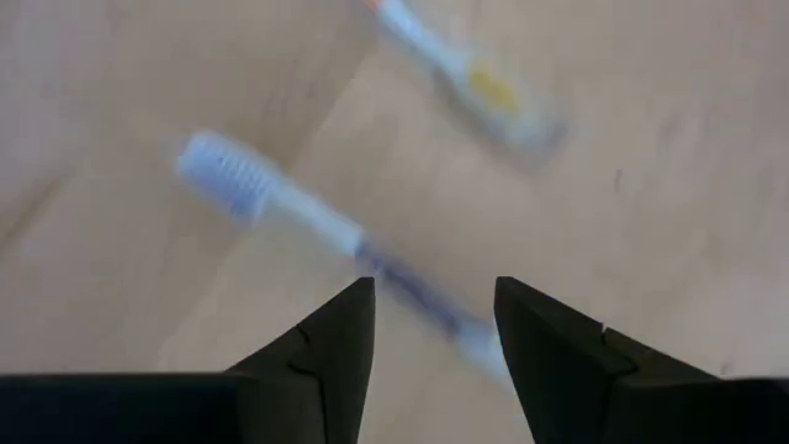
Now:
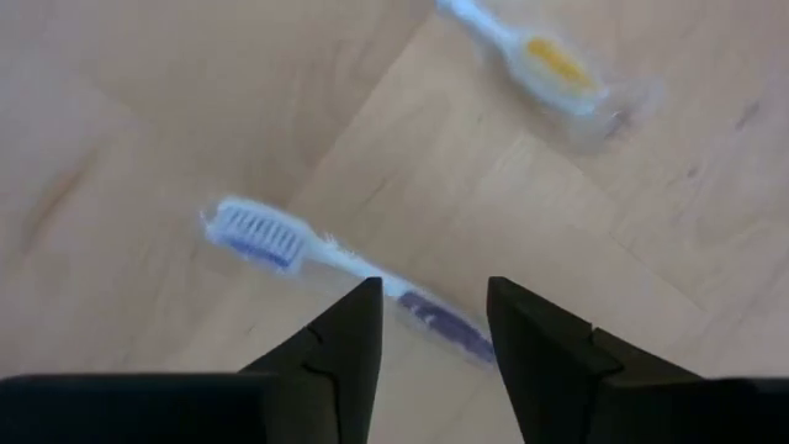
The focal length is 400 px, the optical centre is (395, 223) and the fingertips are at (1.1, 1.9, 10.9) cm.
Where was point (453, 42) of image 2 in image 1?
[402, 63]
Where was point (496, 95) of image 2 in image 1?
[445, 111]
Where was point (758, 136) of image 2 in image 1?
[675, 149]
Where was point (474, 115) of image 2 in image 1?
[424, 129]
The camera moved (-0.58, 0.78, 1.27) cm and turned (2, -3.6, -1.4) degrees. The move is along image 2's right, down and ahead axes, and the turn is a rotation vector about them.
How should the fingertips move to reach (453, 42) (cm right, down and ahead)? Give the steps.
Same point in image 1: (402, 63)
Lens distortion: small
Without the rotation = (402, 63) rotated by (-2, 3.6, 1.4) degrees = (431, 79)
Parallax in y = 79 - 42 = 37 px
Pixels from centre = 79 - 223 = -144 px
Depth = (focal length * move down - pixels from centre * move ahead) / parallax = (400 * 0.78 - (-144) * 1.27) / 37 = (312 - (-182.88)) / 37 = 494.88 / 37 = 13.4 cm
Right of the camera = (x - centre x) * depth / focal length = (453 - 395) * 13.4 / 400 = 1.9 cm
Down from the camera = (y - centre y) * depth / focal length = (42 - 223) * 13.4 / 400 = -6.1 cm
From the fingertips = (right, down, depth) - fingertips = (1.9, -6.1, 13.4) - (1.1, 1.9, 10.9) = (0.8, -8.0, 2.5) cm
If I closed now, would that point be between the fingertips? no
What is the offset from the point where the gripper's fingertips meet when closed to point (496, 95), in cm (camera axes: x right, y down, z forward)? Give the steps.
Same point in image 1: (445, 111)
Lens distortion: small
Without the rotation = (445, 111) rotated by (-2, 3.6, 1.4) degrees = (473, 126)
Parallax in y = 126 - 95 = 31 px
Pixels from centre = 126 - 223 = -97 px
Depth = (focal length * move down - pixels from centre * move ahead) / parallax = (400 * 0.78 - (-97) * 1.27) / 31 = (312 - (-123.19)) / 31 = 435.19 / 31 = 14.0 cm
Right of the camera = (x - centre x) * depth / focal length = (496 - 395) * 14.0 / 400 = 3.5 cm
Down from the camera = (y - centre y) * depth / focal length = (95 - 223) * 14.0 / 400 = -4.5 cm
From the fingertips = (right, down, depth) - fingertips = (3.5, -4.5, 14.0) - (1.1, 1.9, 10.9) = (2.4, -6.4, 3.1) cm
If I closed now, would that point be between the fingertips? no
